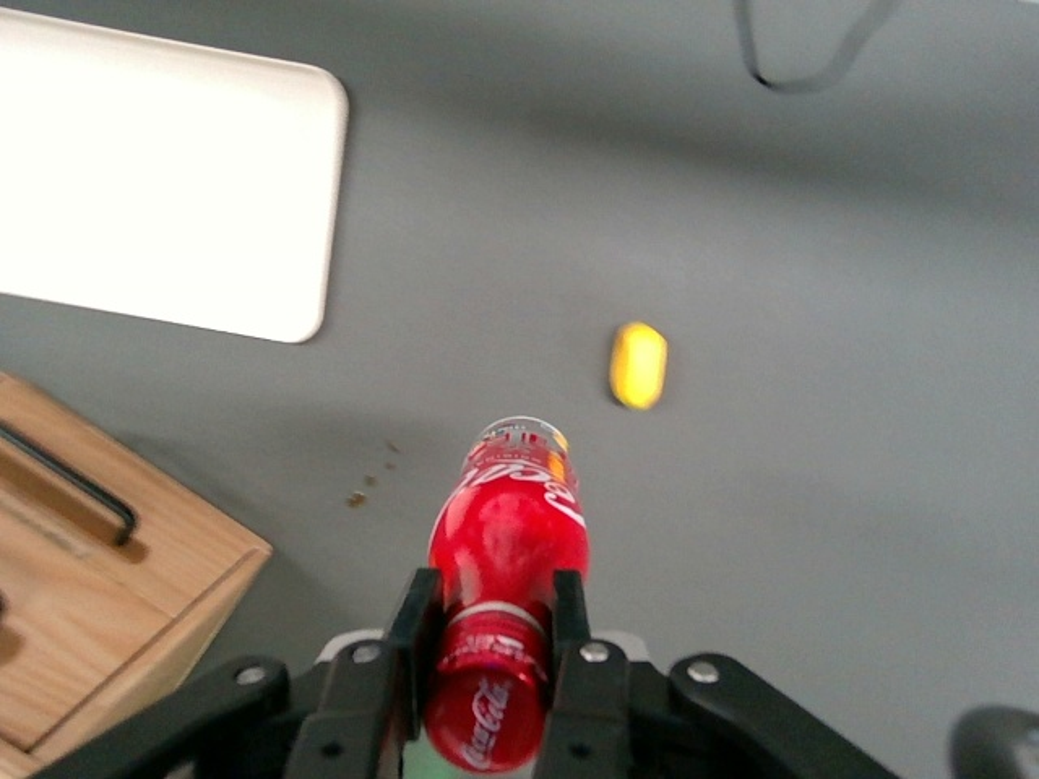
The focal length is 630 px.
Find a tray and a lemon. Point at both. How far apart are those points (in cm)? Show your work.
Tray: at (164, 179), depth ≈ 61.7 cm
Lemon: at (637, 365), depth ≈ 60.0 cm
Difference across the image ≈ 50.2 cm
Depth difference = 61.7 - 60.0 = 1.7 cm
Distance = sqrt(difference across the image^2 + depth difference^2) = sqrt(50.2^2 + 1.7^2) = 50.2 cm
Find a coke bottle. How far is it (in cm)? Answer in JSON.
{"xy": [504, 601], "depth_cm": 14.4}
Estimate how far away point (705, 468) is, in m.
0.664
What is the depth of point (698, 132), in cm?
60.1
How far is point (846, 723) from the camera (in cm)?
71.9
